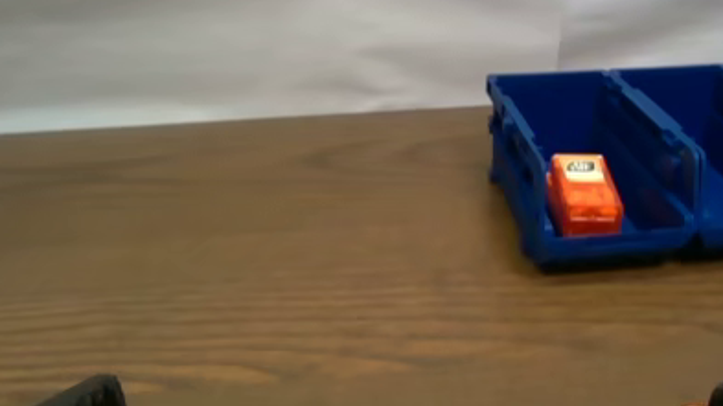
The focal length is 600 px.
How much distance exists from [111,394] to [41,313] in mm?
335

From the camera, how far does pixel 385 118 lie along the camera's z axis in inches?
23.98

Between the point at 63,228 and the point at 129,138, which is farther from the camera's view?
the point at 129,138

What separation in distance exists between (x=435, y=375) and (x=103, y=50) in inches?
18.27

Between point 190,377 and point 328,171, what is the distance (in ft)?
0.772

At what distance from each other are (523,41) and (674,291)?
309 millimetres

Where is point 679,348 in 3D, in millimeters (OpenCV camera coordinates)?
(179, 82, 322)

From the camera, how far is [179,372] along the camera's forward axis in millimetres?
340

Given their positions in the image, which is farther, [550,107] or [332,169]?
[332,169]

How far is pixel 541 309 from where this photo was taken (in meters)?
0.357

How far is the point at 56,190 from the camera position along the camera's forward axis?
528 mm

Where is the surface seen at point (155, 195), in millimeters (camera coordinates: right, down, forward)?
(-170, -6, 509)

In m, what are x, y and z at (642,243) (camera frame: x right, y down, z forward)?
(0.176, 0.025, 0.361)

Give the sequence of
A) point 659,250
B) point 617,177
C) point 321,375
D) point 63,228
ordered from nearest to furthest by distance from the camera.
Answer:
point 321,375
point 659,250
point 617,177
point 63,228

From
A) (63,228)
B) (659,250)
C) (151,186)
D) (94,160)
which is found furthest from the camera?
(94,160)

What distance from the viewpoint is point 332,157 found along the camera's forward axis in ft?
1.787

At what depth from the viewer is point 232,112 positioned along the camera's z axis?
24.54 inches

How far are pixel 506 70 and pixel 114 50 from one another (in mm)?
386

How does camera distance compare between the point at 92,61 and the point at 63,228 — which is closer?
the point at 63,228

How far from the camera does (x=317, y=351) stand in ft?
1.125

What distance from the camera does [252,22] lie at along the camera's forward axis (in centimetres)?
57.3

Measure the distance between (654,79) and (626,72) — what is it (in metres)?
0.026

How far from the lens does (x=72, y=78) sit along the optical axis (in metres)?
0.608
